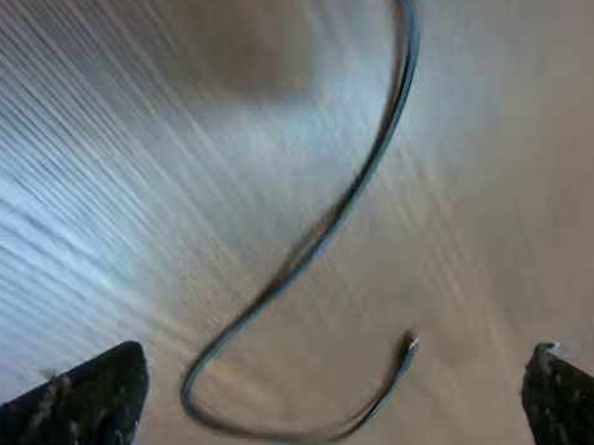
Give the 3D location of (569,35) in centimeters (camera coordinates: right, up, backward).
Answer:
(13.2, 9.0, -18.4)

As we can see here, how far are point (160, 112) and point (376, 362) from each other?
21.0 cm

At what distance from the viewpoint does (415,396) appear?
12.32 inches

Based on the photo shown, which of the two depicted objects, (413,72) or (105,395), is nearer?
(105,395)

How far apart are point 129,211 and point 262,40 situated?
0.10m

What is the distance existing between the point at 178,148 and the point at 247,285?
0.272 ft

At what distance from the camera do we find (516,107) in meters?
0.20

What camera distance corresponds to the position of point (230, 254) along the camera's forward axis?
0.21 meters

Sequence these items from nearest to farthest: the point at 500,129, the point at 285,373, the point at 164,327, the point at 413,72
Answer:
the point at 413,72 → the point at 500,129 → the point at 164,327 → the point at 285,373

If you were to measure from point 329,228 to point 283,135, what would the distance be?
0.06 m

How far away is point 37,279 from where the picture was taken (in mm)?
202

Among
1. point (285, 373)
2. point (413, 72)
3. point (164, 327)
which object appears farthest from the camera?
point (285, 373)

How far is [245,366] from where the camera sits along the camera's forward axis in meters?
0.26

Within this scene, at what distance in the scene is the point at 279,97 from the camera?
0.583 feet

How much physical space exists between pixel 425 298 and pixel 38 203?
213 mm

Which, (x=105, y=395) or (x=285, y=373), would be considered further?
(x=285, y=373)

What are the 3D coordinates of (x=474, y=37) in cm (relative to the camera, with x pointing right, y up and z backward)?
(8.1, 8.4, -17.7)

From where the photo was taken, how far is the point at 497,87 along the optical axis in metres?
0.19

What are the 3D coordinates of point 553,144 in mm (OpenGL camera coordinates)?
(143, 44, -214)

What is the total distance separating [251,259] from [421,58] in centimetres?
12.8

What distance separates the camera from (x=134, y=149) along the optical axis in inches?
7.06

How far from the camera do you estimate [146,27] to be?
0.16 metres
